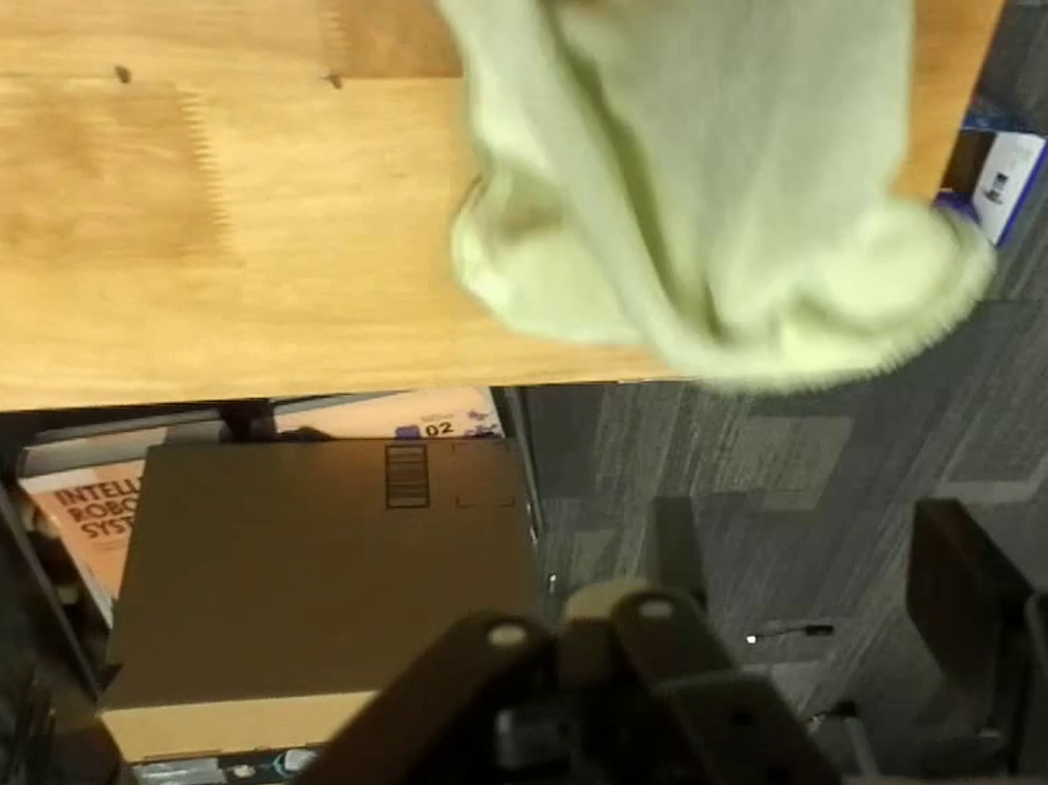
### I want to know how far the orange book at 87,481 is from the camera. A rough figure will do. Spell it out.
ninety-five centimetres

